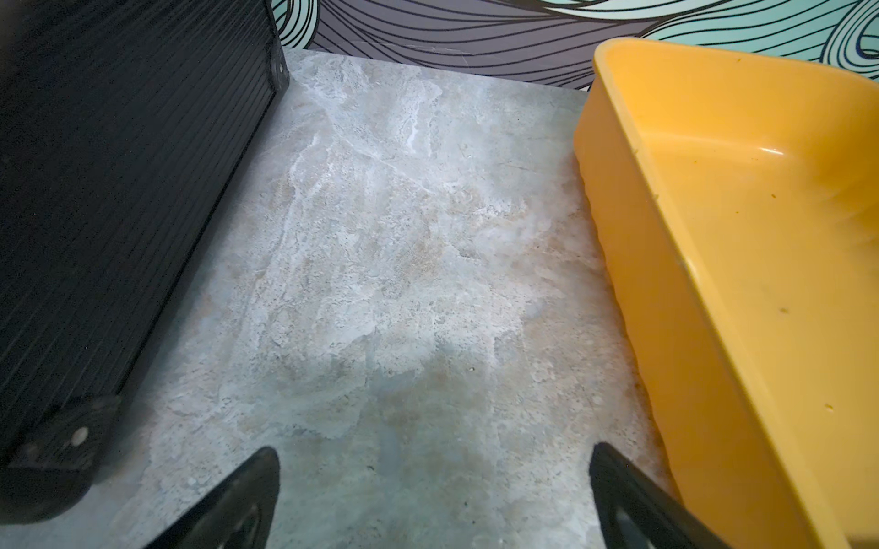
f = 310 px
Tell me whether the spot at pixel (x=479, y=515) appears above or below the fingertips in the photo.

Below

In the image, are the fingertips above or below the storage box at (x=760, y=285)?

Below

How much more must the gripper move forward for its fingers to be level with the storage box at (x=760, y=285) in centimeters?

12.6 cm

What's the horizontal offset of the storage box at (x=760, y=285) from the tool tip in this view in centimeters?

Right 22.7 cm

